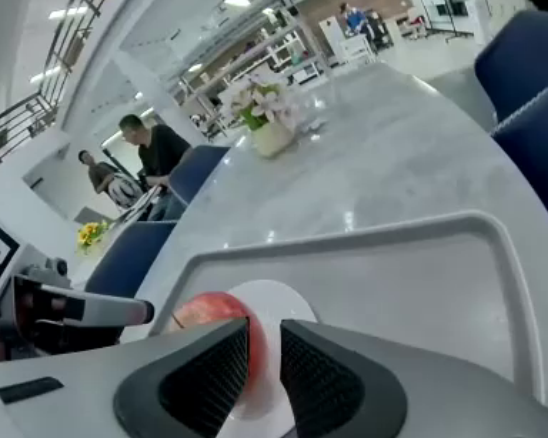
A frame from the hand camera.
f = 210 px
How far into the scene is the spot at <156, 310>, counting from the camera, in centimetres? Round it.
35 cm from the camera.

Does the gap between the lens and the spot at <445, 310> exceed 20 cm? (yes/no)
no

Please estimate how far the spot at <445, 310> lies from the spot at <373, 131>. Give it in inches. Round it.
roughly 13 in

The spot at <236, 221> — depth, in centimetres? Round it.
The depth is 41 cm.

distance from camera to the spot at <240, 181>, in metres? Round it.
The depth is 0.53 m.

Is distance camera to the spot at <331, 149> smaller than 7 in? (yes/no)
no

